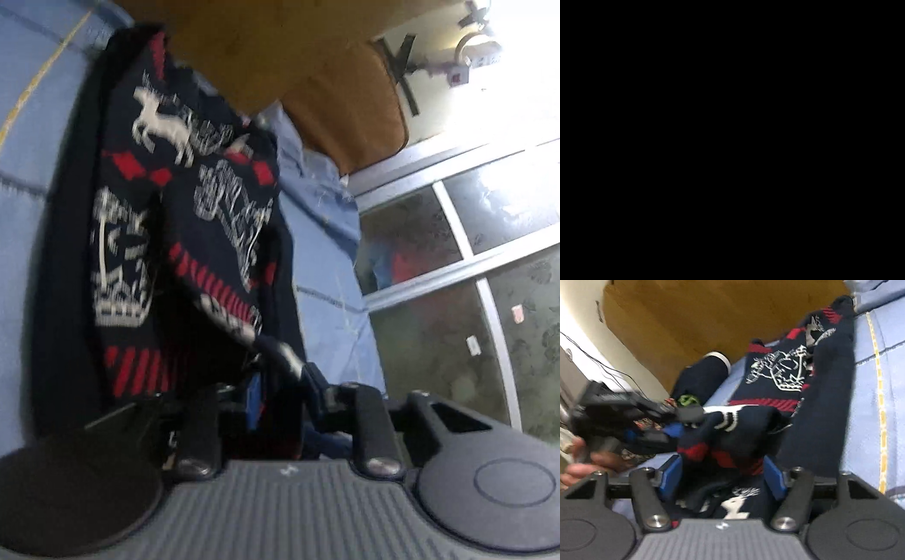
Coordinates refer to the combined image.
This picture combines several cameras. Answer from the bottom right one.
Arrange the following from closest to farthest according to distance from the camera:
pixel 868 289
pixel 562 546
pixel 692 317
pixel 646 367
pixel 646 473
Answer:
pixel 562 546 < pixel 646 473 < pixel 868 289 < pixel 692 317 < pixel 646 367

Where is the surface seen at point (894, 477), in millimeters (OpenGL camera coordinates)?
(109, -40, -111)

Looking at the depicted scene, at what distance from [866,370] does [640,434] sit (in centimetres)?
24.7

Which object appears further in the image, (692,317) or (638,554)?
(692,317)

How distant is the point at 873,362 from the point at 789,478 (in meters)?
0.190

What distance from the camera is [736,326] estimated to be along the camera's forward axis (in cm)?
49.1

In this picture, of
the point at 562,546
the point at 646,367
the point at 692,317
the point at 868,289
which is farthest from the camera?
the point at 646,367

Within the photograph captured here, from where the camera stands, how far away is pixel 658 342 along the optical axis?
2.038 ft

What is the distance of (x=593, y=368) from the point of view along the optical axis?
79.6 centimetres

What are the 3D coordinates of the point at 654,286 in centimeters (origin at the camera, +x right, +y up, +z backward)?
(-21.3, 37.3, -49.0)

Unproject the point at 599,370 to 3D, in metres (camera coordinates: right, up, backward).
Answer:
(-0.588, 0.218, -0.812)

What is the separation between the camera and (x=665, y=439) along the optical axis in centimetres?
20.3

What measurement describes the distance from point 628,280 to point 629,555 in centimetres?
71.2

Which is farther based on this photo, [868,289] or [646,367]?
[646,367]

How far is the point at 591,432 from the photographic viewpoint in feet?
0.625

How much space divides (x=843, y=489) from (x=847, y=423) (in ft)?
0.380

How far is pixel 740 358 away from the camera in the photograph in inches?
21.89

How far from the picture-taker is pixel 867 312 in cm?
27.6

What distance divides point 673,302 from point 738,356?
0.234 metres

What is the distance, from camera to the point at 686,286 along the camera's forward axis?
0.458 meters

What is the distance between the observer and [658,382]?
0.761m

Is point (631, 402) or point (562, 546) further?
point (631, 402)

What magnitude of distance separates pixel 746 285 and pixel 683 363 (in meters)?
0.321
